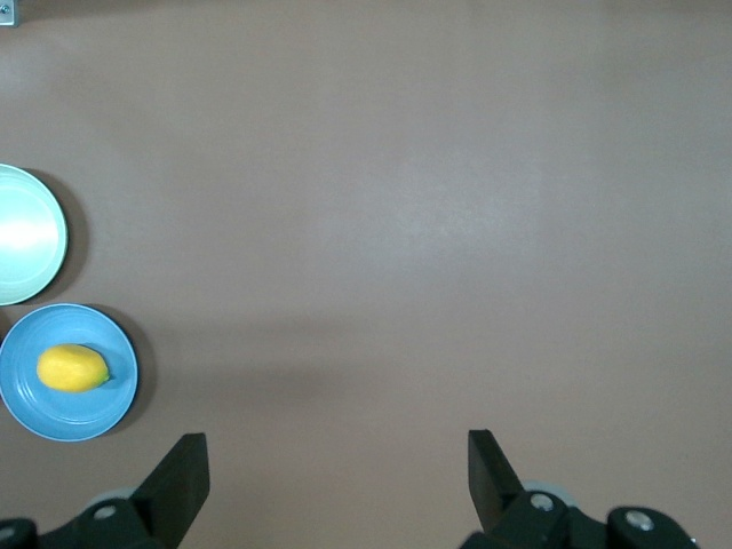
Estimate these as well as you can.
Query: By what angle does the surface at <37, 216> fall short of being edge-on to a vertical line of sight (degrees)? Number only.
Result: 88
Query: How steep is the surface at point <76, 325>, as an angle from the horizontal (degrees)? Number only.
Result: 6
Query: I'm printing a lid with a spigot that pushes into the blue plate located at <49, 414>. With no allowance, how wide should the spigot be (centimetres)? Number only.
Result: 19
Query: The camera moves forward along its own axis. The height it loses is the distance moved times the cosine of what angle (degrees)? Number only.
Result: 2
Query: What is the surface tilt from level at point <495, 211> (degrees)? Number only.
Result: 0
